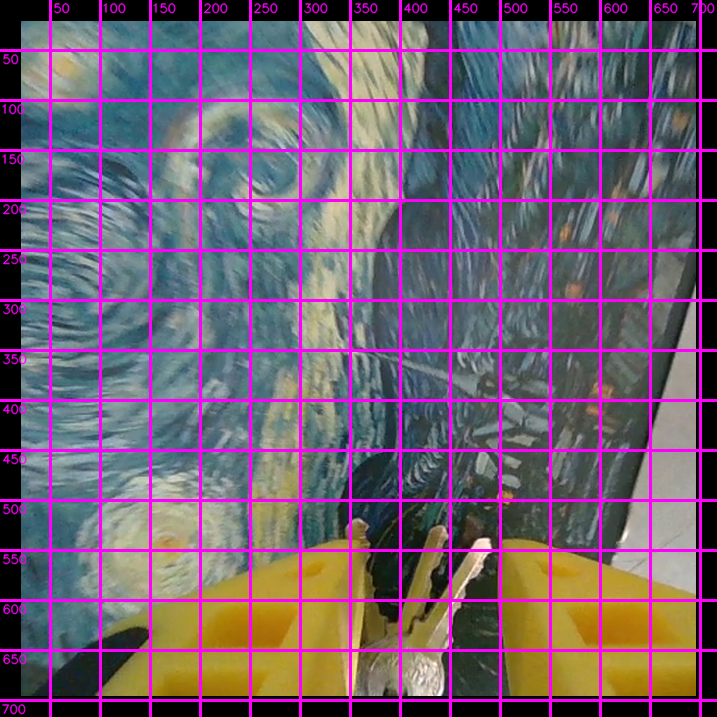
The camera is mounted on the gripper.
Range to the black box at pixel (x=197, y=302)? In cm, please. 11.5 centimeters
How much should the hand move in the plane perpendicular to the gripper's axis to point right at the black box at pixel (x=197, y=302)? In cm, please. left by 4.9 centimeters, then up by 3.3 centimeters
